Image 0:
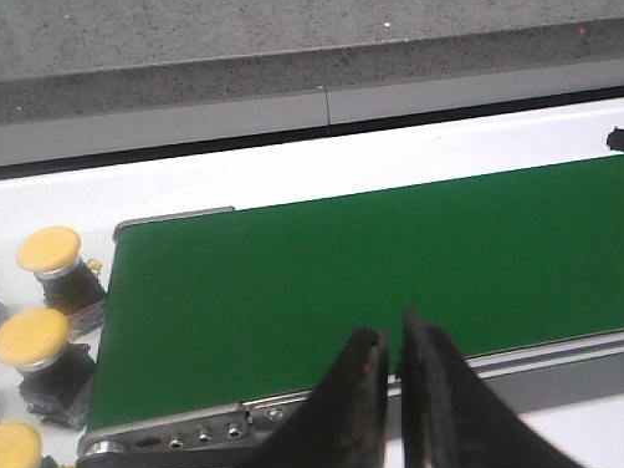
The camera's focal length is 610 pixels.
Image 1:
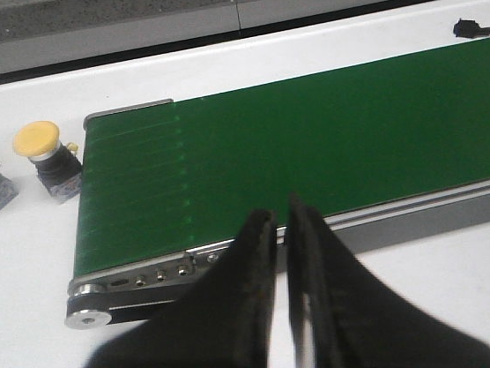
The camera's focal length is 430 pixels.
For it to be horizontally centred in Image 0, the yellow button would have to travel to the right.
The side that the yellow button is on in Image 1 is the left.
